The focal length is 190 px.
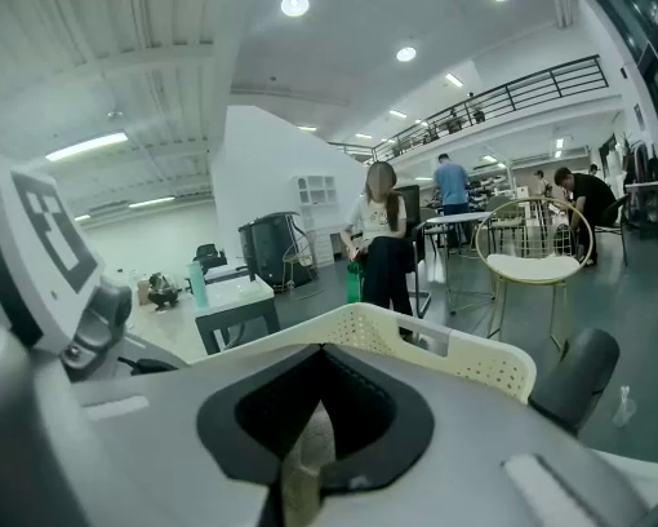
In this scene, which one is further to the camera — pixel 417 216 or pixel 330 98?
pixel 330 98

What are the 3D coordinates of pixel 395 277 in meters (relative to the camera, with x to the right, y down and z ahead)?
(0.386, 0.081, 1.108)

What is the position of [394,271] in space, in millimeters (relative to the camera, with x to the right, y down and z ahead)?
(378, 51, 1107)

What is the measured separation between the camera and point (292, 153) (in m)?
3.745

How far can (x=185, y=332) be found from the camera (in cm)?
215.9

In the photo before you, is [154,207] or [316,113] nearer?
[154,207]

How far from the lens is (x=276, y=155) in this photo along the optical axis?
3.576m

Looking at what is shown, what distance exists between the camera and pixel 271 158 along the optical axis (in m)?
3.525

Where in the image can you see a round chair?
(541,262)

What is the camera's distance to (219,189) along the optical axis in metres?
2.704

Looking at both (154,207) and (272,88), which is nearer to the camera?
(154,207)

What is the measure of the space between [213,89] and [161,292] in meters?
4.044

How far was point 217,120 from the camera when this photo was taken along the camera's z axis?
194.4cm

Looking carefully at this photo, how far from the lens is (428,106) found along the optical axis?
16.177 feet

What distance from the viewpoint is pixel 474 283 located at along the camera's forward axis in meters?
1.628

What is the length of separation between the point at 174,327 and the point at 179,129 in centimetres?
300.8

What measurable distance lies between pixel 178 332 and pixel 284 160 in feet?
11.834

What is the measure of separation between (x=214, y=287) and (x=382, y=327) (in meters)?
1.310
